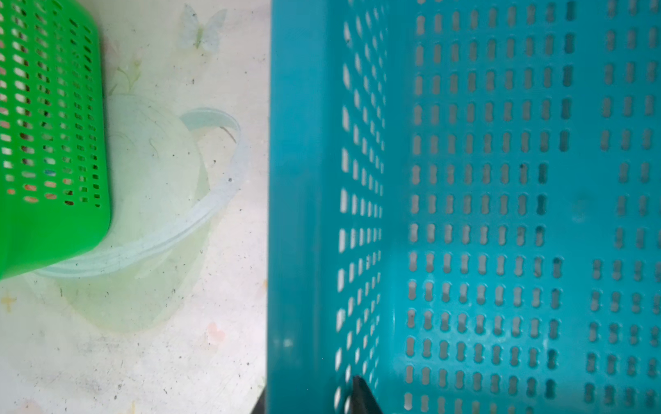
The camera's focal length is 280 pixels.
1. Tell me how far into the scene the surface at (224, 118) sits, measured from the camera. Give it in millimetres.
Around 213 mm.
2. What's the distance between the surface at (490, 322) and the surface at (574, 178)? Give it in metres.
Around 0.081 m.
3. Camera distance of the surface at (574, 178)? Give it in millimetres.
Around 150 mm.
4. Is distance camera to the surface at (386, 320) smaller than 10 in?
Yep.
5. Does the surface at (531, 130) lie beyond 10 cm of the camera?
Yep.
